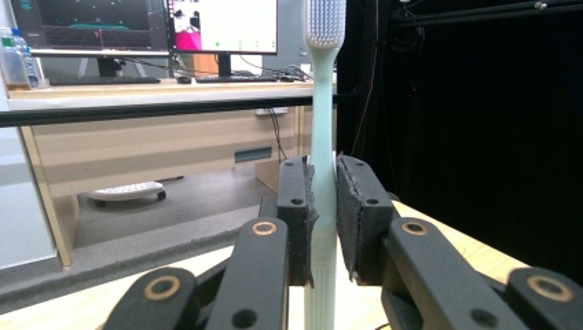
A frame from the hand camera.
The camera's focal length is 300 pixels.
How far is the spot at pixel <87, 124> from where the picture was taken, in m? Number only. -> 1.22
What's the depth to the spot at pixel <90, 80>, in m? Number only. -> 1.45
Can you measure the spot at pixel <132, 257> to the spot at pixel <43, 81>, in m? Number only. -> 0.91
ok so the spot at pixel <219, 200> and the spot at pixel <132, 257>, which one is further away from the camera in this shot -> spot at pixel <219, 200>
How far from the camera would you say the spot at pixel <25, 223> is, in m? Number only. -> 1.21
Checking: how far is the spot at pixel <365, 68> from my camera right now, in m? Number only. -> 1.41
The spot at pixel <43, 81> closer than 3.3 m to the lens? Write 1 for yes and 0 for no. -> 1
How far off is the spot at pixel <365, 68> from the spot at pixel <219, 200>, in m? Number only. -> 1.24
